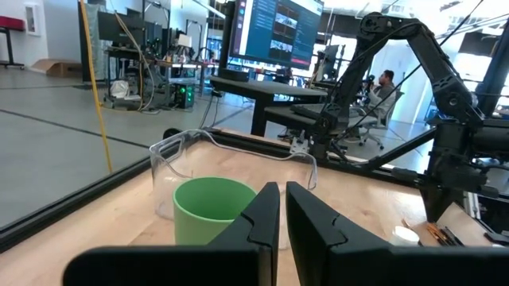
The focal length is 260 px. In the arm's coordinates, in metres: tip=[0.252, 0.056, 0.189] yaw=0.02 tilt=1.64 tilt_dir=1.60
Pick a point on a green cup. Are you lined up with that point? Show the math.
Green cup: pixel (211, 208)
Spot straight below the gripper: below the image
Offset right in the image ≈ -0.046 m
Offset up in the image ≈ 0.158 m
Image right, in the arm's axes = (cos(yaw), sin(yaw)) = (cos(0.02), sin(0.02)) = (1.000, 0.020)
Image up, in the arm's axes = (-sin(yaw), cos(yaw)) = (-0.020, 1.000)
Move = offset right × image right + offset up × image up = -0.046 × (1.000, 0.020) + 0.158 × (-0.020, 1.000) = (-0.049, 0.157) m
Goal = tip + move = (0.252, 0.056) + (-0.049, 0.157) = (0.203, 0.213) m
Length of the move = √((-0.049)² + 0.157²) = 0.164 m
Lined up (within 0.02 m)? 0.164 ≥ 0.02, so no
